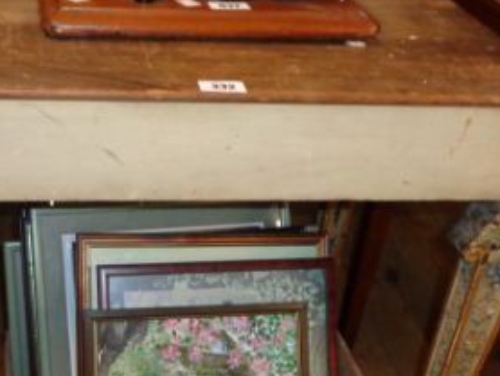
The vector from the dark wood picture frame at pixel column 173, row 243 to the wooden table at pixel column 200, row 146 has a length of 0.31 meters.
